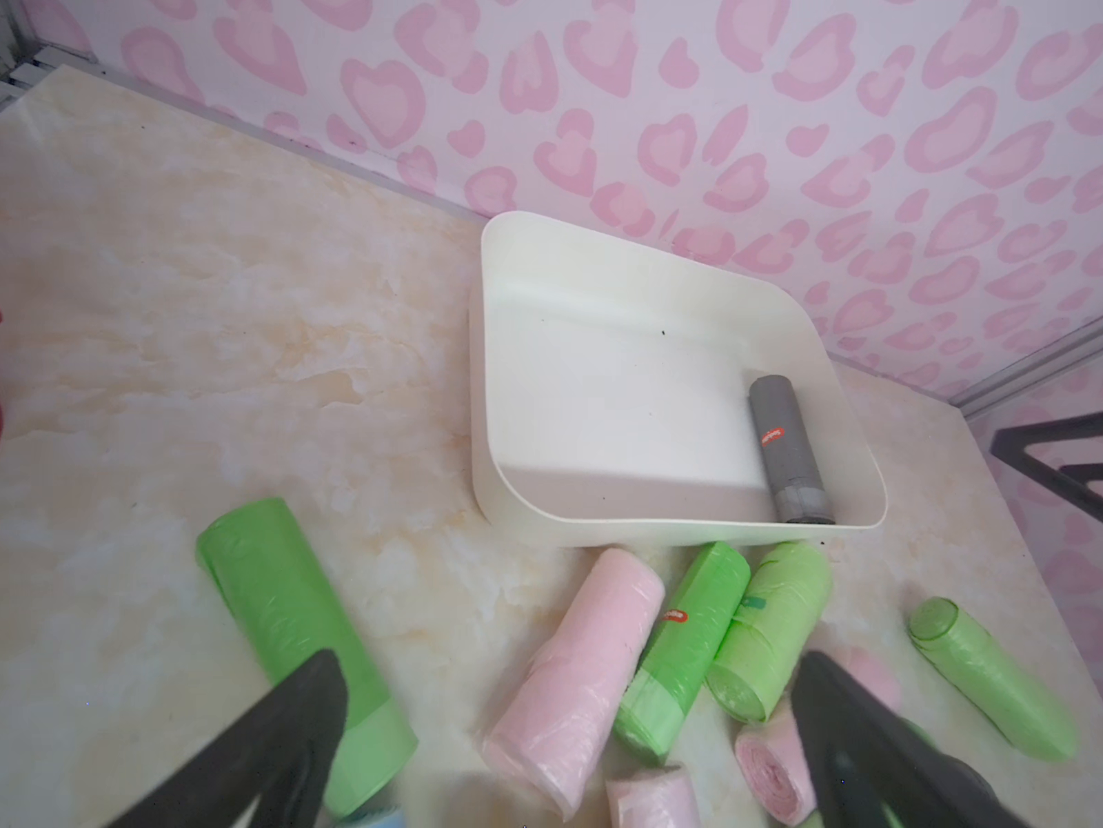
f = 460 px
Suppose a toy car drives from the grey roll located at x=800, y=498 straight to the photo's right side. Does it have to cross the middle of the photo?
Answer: no
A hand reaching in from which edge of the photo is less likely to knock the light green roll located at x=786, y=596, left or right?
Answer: left
